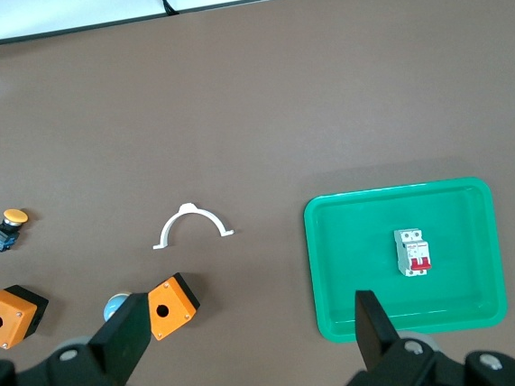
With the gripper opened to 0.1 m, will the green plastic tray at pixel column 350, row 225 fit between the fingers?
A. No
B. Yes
A.

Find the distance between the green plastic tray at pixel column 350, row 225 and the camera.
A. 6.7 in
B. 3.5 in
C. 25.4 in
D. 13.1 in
C.

